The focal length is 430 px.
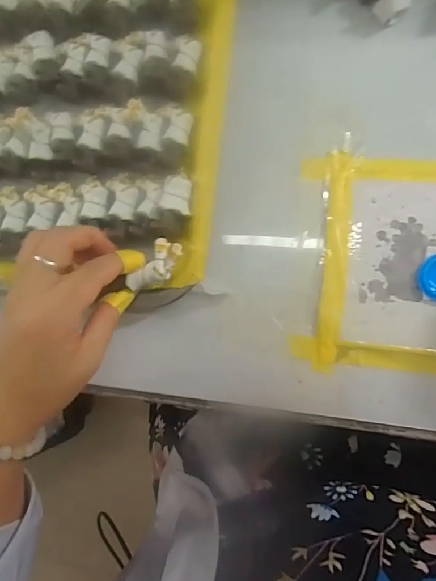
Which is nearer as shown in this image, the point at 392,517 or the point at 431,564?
the point at 431,564

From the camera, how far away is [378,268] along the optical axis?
29.3 centimetres

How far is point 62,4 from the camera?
0.303 metres

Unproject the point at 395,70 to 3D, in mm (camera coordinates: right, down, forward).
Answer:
(115, -145, 300)

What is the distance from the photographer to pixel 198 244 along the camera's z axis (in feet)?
0.941

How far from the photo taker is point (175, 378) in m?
0.309

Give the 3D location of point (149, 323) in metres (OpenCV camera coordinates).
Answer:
(-0.050, 0.024, 0.305)

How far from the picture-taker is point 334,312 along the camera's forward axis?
0.294 metres

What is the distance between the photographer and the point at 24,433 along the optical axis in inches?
9.60

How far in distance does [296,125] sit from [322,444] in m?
0.258

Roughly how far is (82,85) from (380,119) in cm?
20.6

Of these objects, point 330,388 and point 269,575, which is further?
point 330,388

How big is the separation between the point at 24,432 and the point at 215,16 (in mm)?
294

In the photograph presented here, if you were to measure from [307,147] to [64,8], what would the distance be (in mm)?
201

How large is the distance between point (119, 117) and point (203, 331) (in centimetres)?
16.1

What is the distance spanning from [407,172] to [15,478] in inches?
12.97

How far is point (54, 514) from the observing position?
41.59 inches

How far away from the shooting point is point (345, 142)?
0.299 m

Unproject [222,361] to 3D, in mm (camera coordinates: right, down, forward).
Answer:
(2, 50, 308)

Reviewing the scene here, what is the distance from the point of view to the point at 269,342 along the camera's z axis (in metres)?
0.302
